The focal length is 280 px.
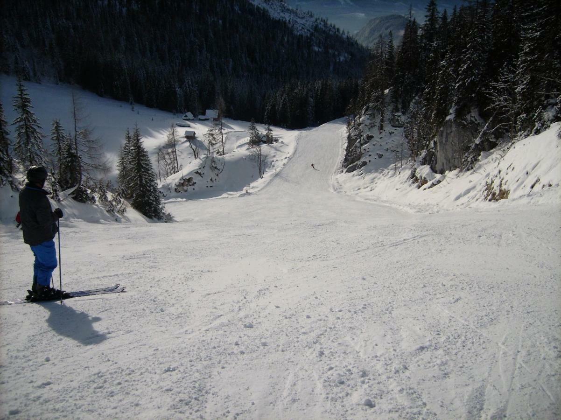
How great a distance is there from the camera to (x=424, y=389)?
2781 mm

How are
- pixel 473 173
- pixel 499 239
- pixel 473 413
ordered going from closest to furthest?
pixel 473 413, pixel 499 239, pixel 473 173

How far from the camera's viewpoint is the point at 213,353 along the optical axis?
10.8 ft

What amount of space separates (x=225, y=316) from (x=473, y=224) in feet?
29.4

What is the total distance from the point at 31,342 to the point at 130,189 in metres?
24.0

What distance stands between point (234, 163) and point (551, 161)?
45349 millimetres

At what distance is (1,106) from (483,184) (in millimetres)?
32038

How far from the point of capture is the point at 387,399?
2.70 m

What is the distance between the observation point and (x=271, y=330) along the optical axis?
381 cm

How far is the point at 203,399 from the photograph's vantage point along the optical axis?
264 cm

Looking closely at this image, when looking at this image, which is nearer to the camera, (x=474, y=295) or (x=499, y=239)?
(x=474, y=295)

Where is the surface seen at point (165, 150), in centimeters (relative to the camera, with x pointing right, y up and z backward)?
(-2779, 1432, -6731)

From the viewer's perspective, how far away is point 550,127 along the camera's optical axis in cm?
1539

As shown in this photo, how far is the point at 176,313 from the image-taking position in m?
4.24

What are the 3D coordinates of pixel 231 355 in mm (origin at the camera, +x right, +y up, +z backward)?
(-582, -1724, -3279)

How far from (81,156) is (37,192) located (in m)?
22.9

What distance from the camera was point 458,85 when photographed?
89.7 feet

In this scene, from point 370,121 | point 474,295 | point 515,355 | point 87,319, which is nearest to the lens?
point 515,355

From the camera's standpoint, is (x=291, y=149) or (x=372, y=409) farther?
(x=291, y=149)

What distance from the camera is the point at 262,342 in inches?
139

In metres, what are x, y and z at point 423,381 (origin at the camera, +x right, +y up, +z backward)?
(1.48, -1.79, -2.89)

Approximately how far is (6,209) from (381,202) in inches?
1061

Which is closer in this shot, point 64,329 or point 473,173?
point 64,329
